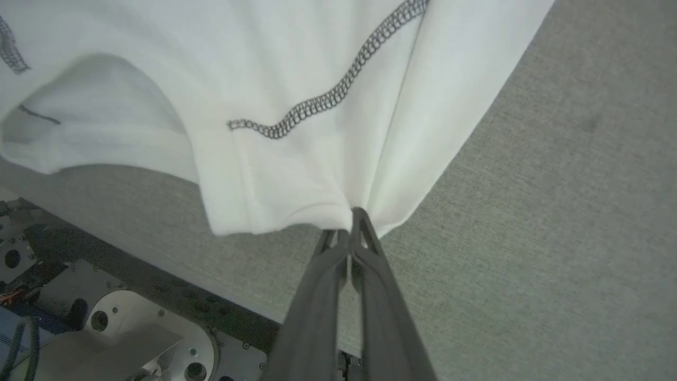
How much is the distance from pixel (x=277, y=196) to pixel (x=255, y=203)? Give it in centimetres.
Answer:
1.1 cm
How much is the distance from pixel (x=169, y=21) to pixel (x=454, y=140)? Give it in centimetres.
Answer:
14.4 cm
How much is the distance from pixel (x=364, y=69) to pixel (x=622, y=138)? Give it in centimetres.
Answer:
13.1 cm
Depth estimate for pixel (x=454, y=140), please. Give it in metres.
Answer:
0.121 m
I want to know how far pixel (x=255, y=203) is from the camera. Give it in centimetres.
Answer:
11.0 cm
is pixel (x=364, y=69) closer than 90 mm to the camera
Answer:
no
